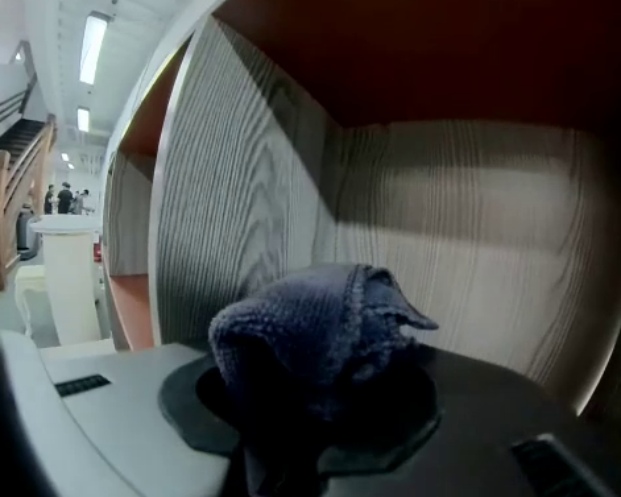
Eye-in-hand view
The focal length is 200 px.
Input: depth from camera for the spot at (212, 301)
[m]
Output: 0.081 metres
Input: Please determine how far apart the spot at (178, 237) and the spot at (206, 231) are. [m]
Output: 0.012 metres
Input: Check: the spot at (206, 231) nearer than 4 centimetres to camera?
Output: no
